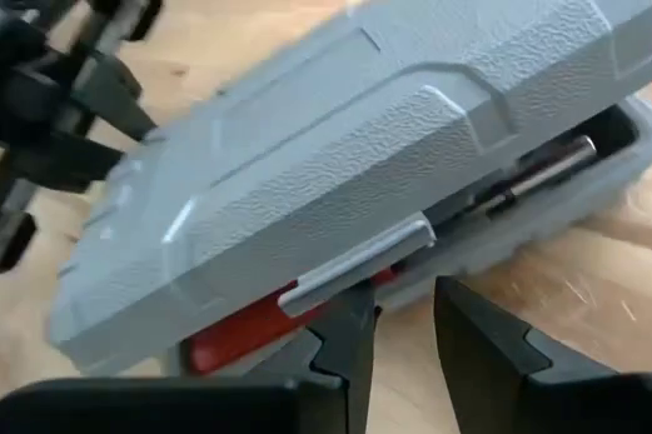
The gripper-frame move from the fingertips to the metal tool shaft located at 548,168 is 5 centimetres right, 3 centimetres up and 3 centimetres forward.
Counting only the direction the gripper points, the red handle located at 252,328 is ahead of the jaw tips by 3 centimetres.
The in-plane displacement between the gripper axis and the red handle located at 252,328 amounts to 5 centimetres left and 3 centimetres down.
